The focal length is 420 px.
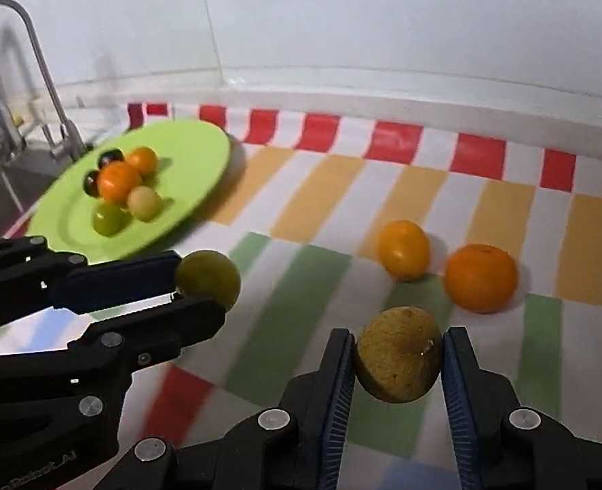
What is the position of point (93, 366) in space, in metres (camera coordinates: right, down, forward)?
(-0.063, 0.035, 0.109)

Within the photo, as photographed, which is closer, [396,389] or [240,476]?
[240,476]

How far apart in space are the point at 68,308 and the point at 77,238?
0.737 ft

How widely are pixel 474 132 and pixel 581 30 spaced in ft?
0.41

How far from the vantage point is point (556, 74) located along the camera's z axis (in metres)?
0.26

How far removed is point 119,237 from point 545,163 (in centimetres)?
35.3

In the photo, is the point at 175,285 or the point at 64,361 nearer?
the point at 64,361

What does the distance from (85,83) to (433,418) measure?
2.097 feet

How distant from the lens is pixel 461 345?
104 millimetres

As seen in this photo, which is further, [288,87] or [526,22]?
[288,87]

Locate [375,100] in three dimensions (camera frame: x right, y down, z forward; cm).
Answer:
(6.2, -12.6, 34.7)

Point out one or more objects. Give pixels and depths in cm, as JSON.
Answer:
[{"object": "brownish-yellow round fruit", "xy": [397, 353], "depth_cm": 10.9}, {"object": "checked cloth", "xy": [596, 372], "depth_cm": 17.0}, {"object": "tangerine", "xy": [482, 278], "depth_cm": 20.1}, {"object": "small orange tomato", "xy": [404, 250], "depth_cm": 23.2}, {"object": "lime-green plate", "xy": [195, 151], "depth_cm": 39.2}]

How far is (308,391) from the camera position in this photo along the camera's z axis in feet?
0.31

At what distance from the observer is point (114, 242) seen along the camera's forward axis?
0.32 m

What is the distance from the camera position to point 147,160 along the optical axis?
379mm

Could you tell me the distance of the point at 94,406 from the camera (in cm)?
9.9

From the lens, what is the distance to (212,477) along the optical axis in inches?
2.83

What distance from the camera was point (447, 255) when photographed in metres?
0.25
